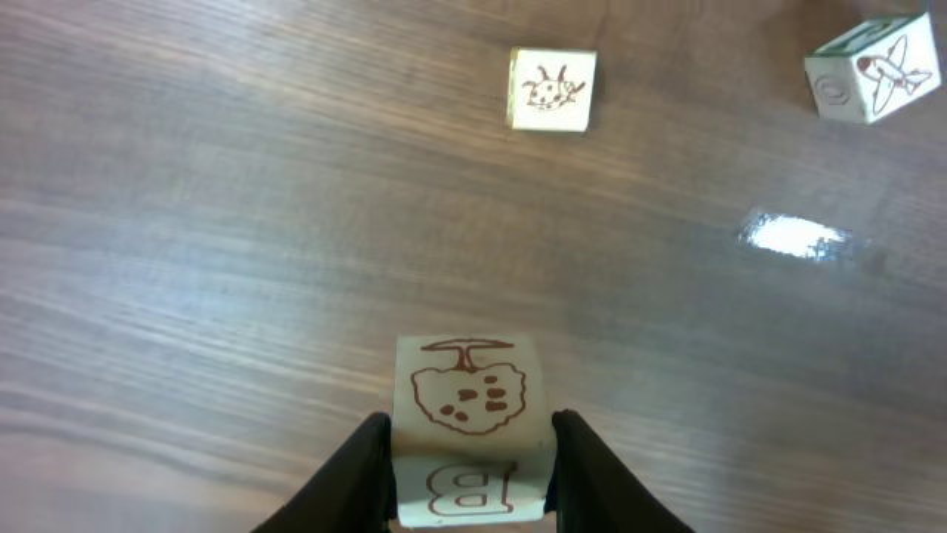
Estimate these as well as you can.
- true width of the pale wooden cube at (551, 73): 33mm.
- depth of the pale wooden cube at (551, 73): 186mm.
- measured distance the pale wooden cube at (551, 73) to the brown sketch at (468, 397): 141mm.
